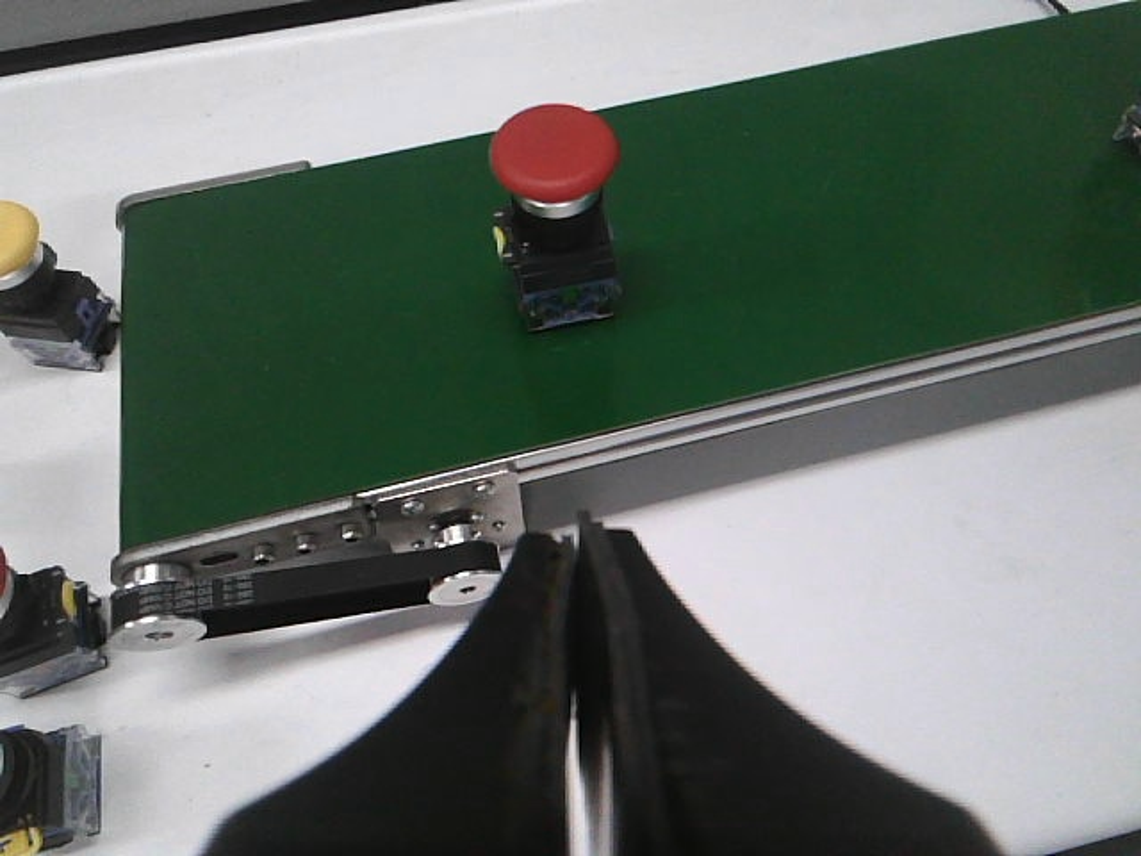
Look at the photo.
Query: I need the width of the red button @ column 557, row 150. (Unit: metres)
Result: 0.038 metres
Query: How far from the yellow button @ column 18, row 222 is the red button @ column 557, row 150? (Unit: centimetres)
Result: 22.7 centimetres
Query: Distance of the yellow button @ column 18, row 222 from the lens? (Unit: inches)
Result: 13.5 inches
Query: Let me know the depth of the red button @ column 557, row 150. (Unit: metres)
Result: 0.260 metres
